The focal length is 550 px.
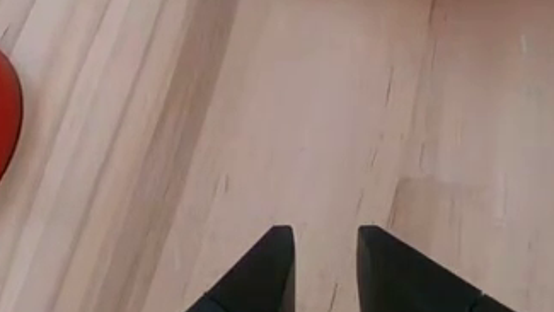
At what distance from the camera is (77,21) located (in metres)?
0.356

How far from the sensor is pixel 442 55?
11.69 inches

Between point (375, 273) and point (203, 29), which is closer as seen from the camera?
point (375, 273)

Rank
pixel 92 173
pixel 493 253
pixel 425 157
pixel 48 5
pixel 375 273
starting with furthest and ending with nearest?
pixel 48 5 > pixel 92 173 > pixel 425 157 > pixel 493 253 > pixel 375 273

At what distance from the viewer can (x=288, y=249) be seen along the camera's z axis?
0.303ft

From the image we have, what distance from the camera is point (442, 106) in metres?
0.286

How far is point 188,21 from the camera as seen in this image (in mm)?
338

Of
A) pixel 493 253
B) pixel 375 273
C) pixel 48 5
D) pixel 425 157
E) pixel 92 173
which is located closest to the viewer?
pixel 375 273

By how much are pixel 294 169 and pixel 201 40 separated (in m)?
0.103

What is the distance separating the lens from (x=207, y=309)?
7.0 centimetres

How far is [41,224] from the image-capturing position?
0.307 meters

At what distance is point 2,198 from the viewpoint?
319 mm

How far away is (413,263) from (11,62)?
338 mm

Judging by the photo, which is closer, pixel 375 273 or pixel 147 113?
pixel 375 273

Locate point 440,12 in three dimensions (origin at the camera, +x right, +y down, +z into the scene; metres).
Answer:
(0.091, -0.080, 0.307)

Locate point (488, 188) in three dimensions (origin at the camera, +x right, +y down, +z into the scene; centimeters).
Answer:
(10.2, 1.6, 26.7)

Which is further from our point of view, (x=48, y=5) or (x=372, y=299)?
(x=48, y=5)

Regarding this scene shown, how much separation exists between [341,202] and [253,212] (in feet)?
0.150

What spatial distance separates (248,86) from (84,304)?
14.6cm

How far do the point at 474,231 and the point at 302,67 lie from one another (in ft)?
0.417

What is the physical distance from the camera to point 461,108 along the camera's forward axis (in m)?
0.284

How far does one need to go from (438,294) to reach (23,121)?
317mm

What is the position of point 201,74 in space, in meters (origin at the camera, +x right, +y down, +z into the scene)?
(-0.044, -0.048, 0.322)
